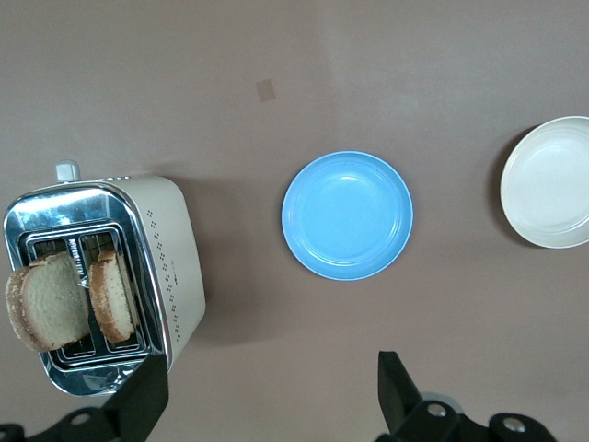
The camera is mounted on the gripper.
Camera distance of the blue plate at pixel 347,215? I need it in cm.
~55.6 centimeters.

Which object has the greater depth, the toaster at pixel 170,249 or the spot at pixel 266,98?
The spot at pixel 266,98.

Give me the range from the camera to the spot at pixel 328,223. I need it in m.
~0.558 meters.

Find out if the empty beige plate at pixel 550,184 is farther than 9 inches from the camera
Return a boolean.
True

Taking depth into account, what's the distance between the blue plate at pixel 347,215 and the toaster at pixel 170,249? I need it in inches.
~10.4 inches.

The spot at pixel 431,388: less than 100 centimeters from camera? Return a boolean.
True

